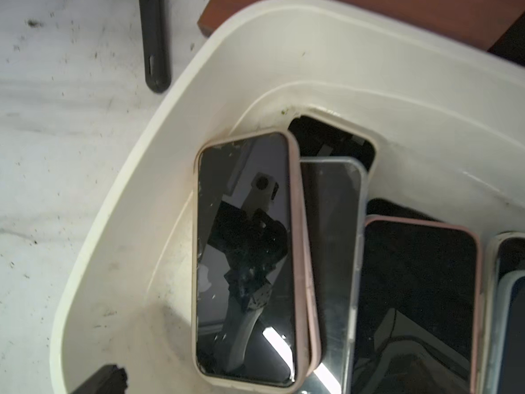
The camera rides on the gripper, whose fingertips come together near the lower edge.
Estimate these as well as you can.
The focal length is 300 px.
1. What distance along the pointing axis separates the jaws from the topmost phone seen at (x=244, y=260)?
The topmost phone seen at (x=244, y=260) is 11.1 cm ahead.
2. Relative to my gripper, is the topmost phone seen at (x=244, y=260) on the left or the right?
Left, as far as I can tell.
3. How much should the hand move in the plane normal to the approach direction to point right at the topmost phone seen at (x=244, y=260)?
The sideways and vertical offset from the gripper's axis to the topmost phone seen at (x=244, y=260) is 1.6 cm left and 3.6 cm down.
